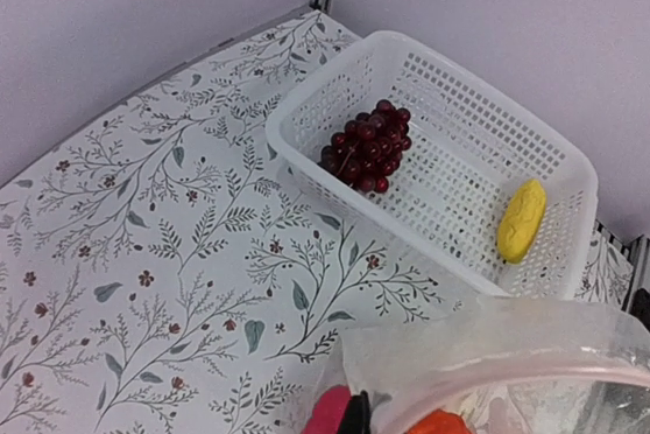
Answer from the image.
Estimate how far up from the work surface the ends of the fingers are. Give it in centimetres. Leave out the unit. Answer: 28.5
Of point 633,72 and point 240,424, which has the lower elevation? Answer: point 240,424
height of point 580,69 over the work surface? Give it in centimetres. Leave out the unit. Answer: 15.4
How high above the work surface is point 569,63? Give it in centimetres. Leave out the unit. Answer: 15.0
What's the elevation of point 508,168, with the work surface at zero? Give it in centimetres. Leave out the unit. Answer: 3.0
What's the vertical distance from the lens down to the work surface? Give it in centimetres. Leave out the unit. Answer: 38.9
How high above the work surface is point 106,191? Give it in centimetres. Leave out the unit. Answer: 0.0
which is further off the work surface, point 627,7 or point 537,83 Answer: point 627,7
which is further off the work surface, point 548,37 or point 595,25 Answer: point 595,25
